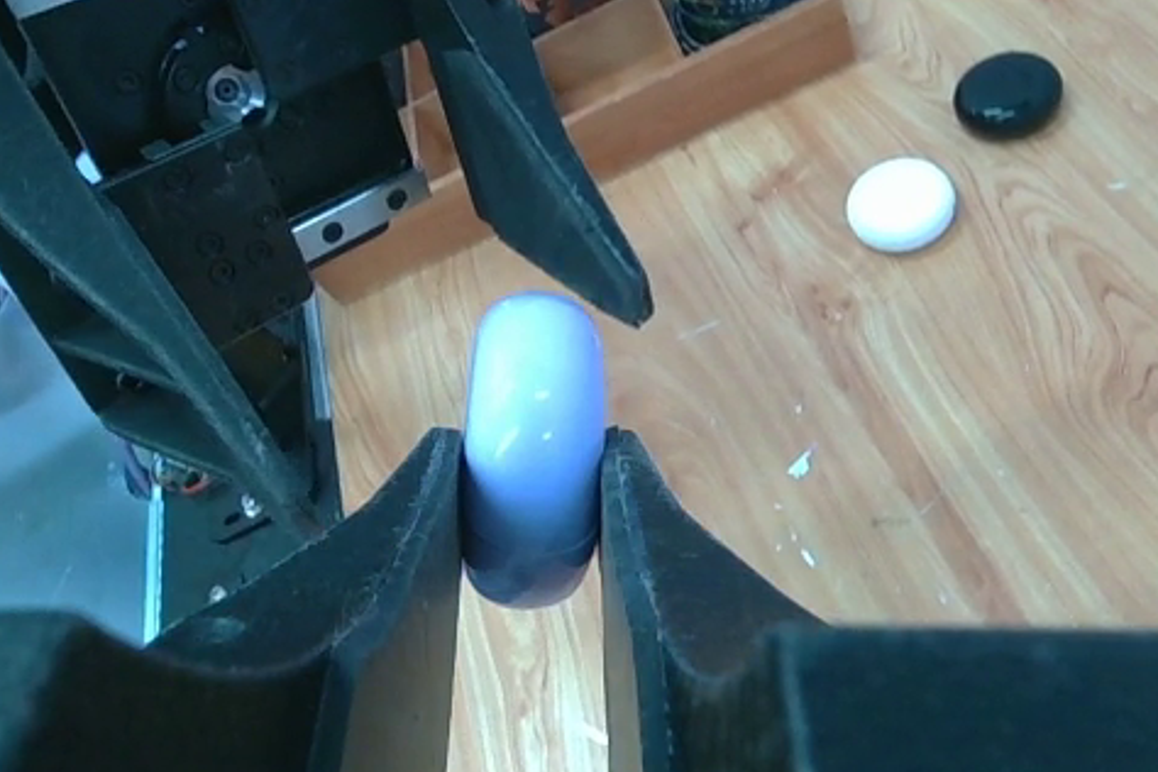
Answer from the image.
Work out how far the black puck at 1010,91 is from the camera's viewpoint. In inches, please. 17.8 in from the camera.
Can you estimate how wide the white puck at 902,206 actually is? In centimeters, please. About 4.9 cm across.
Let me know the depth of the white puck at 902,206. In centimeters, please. About 44.3 cm.
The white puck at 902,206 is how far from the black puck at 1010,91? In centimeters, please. Close to 8.0 cm.
